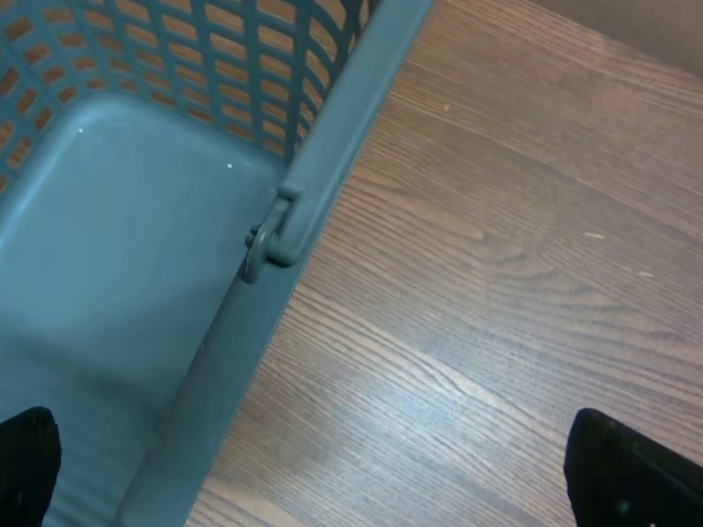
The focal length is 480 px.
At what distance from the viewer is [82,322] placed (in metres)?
0.363

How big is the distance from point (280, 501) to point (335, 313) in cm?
15.3

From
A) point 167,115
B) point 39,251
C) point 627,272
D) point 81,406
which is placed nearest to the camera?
point 81,406

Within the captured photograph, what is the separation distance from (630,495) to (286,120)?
0.322 m

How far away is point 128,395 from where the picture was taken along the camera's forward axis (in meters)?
0.353

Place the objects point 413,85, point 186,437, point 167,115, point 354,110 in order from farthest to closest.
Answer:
point 413,85 → point 167,115 → point 354,110 → point 186,437

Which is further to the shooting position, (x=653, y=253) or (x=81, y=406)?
(x=653, y=253)

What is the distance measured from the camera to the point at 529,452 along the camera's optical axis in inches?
15.65

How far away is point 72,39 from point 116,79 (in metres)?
0.046

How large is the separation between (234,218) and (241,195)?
0.022 m

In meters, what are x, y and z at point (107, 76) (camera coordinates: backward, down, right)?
(-0.384, -0.156, -0.203)

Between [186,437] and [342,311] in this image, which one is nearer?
[186,437]

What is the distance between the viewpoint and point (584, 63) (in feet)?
1.652

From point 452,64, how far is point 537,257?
0.683ft

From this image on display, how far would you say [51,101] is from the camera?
37.4 centimetres

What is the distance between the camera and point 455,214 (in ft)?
1.464

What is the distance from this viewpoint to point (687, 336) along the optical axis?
43.7 centimetres

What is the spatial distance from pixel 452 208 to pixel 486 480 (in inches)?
9.02

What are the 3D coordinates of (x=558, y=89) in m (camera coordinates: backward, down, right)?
(-0.492, -0.171, 0.201)

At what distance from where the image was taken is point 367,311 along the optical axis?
41.5cm

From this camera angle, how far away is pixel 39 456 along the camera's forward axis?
8.2cm

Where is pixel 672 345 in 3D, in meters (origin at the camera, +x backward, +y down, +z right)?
(-0.433, 0.070, 0.271)

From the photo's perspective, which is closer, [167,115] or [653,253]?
[167,115]
